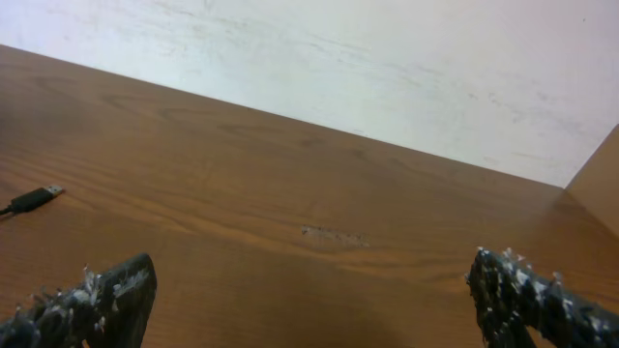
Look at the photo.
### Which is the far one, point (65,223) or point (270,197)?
point (270,197)

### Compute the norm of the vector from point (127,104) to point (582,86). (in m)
around 0.760 m

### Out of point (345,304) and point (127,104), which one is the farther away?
point (127,104)

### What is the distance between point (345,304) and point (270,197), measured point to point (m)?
around 0.157 m

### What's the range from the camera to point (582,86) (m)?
around 0.533 m

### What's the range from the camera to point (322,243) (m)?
around 0.341 m

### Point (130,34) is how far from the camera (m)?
around 0.538 m

